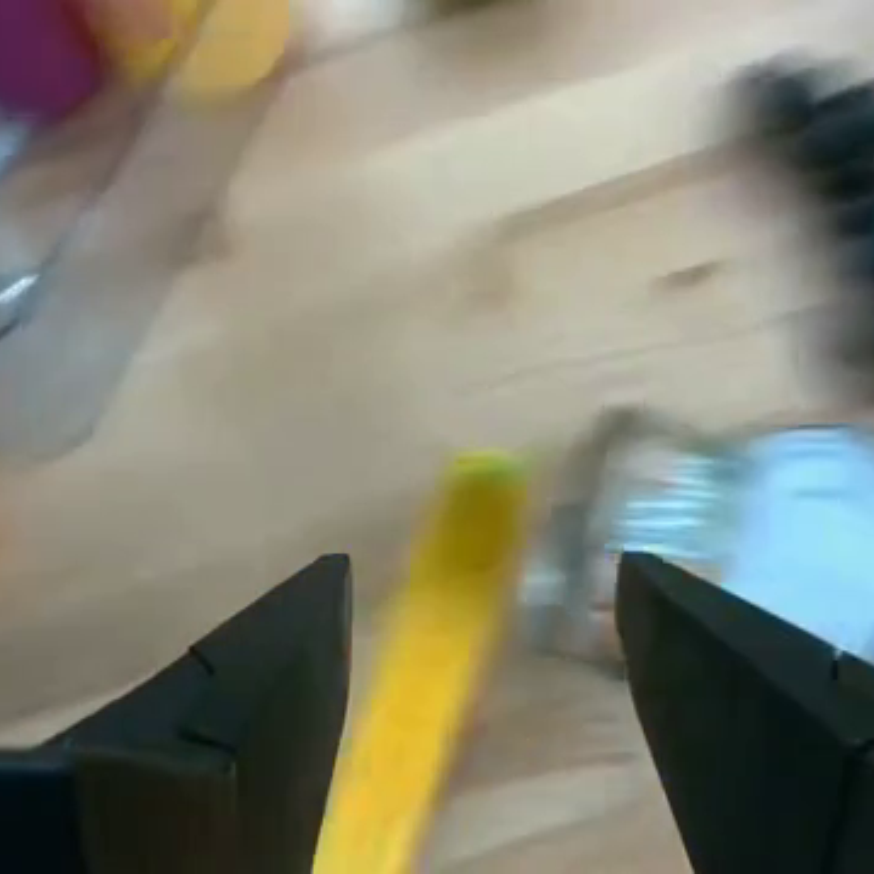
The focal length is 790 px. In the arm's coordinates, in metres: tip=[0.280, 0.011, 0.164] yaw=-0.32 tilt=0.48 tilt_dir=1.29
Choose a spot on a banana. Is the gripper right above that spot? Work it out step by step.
Banana: at (423, 668)
Spot straight below the gripper: (459, 559)
Gap right in the picture ≈ -0.013 m
Gap up in the picture ≈ -0.037 m
Picture right, in the arm's axes = (cos(yaw), sin(yaw)) = (cos(-0.32), sin(-0.32)) = (0.949, -0.315)
Picture up, in the arm's axes = (-sin(yaw), cos(yaw)) = (0.315, 0.949)
Move = gap right × picture right + gap up × picture up = -0.013 × (0.949, -0.315) + (-0.037) × (0.315, 0.949) = (-0.024, -0.031) m
Goal = tip + move = (0.280, 0.011) + (-0.024, -0.031) = (0.256, -0.020) m
Length of the move = √((-0.024)² + (-0.031)²) = 0.039 m
Lined up (within 0.02 m)? 0.039 ≥ 0.02, so no
